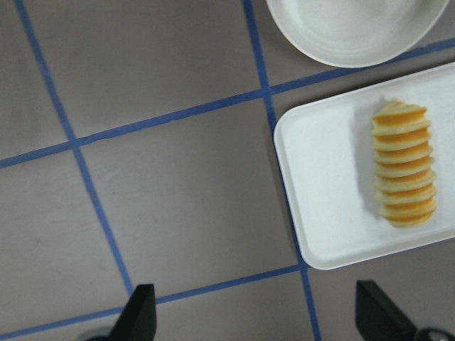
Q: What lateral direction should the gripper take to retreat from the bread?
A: left
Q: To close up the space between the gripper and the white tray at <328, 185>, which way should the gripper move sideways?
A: right
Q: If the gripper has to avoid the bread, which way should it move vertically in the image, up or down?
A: down
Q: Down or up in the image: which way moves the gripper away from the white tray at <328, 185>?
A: down
